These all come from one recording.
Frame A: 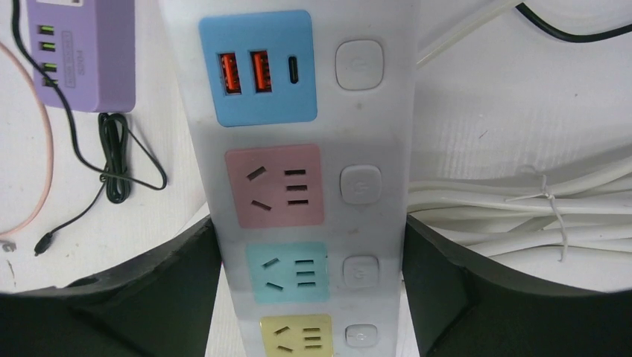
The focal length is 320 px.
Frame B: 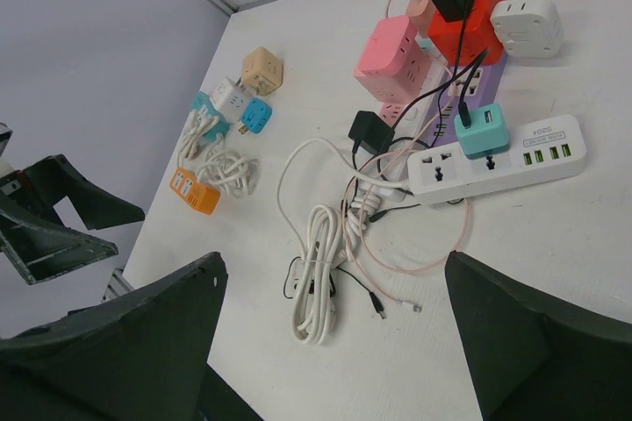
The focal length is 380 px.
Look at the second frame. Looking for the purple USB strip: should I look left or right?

right

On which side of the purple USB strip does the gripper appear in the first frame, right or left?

right

